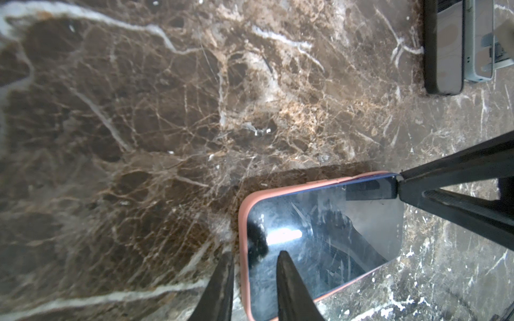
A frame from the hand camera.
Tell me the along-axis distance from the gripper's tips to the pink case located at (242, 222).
1.2 cm
